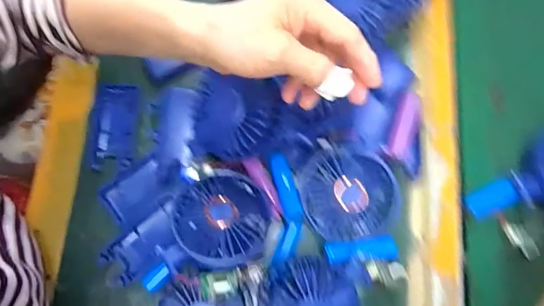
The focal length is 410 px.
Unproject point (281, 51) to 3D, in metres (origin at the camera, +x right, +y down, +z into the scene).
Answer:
(0.005, -0.060, 0.240)

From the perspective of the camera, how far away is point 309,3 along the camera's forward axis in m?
0.250

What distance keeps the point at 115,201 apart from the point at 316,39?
0.262m

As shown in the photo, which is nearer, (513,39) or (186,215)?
(186,215)

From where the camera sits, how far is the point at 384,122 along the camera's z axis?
0.419 metres

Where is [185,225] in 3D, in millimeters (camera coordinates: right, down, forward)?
(-75, 62, 347)

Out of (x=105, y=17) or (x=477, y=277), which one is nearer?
(x=105, y=17)

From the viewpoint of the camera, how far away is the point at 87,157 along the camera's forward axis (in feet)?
1.360

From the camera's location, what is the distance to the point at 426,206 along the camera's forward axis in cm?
41.8

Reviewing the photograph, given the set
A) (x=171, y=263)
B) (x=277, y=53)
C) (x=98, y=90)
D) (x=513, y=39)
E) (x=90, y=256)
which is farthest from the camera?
(x=513, y=39)

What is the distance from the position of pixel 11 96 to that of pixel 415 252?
596 mm

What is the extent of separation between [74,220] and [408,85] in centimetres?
36.3

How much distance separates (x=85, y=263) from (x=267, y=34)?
29.2 centimetres

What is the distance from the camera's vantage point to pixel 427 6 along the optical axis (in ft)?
1.515

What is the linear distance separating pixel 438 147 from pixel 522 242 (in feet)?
0.367

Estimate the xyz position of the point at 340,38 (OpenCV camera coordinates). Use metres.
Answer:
(0.044, -0.073, 0.261)

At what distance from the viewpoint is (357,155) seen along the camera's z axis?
15.71 inches

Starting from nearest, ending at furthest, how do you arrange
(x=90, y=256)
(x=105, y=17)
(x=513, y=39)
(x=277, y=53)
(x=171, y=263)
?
(x=277, y=53) < (x=105, y=17) < (x=171, y=263) < (x=90, y=256) < (x=513, y=39)

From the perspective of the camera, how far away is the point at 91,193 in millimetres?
405

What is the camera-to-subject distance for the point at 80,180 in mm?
409

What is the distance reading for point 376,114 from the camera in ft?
1.374

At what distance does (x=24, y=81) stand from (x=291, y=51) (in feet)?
1.736
